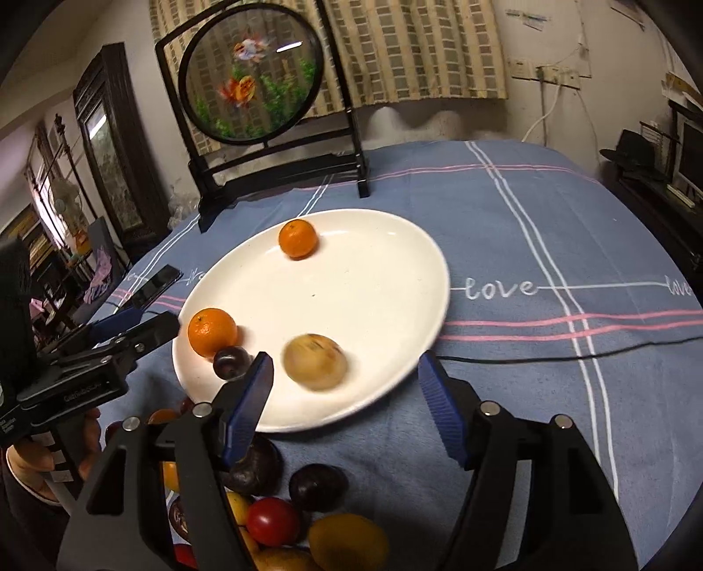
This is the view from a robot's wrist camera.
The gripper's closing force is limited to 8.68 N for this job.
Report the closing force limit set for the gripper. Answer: The gripper's closing force limit is 8.68 N.
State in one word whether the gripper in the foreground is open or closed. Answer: Open
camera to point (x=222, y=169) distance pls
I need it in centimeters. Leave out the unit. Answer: 48
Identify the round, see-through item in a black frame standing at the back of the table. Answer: It is a decorative round screen with a picture of orange and white fish and green plants.
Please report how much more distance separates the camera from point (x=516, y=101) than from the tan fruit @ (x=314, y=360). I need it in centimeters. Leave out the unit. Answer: 54
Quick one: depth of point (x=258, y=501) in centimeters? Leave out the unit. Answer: 11
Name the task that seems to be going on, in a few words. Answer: Sorting fruit onto a plate
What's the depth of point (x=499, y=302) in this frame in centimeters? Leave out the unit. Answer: 19
